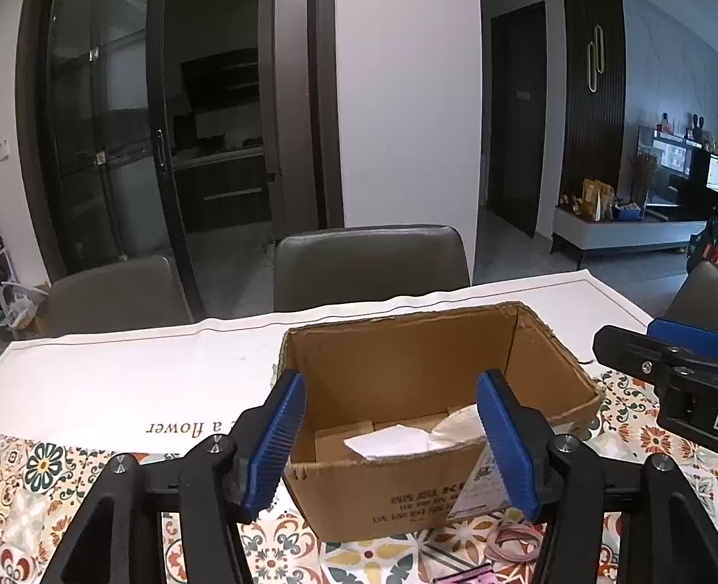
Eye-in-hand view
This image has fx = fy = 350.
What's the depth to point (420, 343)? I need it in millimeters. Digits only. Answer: 326
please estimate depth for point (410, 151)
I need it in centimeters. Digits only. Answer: 128
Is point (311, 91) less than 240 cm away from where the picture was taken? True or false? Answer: True
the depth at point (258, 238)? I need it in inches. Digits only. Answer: 117
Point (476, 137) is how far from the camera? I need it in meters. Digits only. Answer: 1.27
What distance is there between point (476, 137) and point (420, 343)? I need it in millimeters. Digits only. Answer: 1233
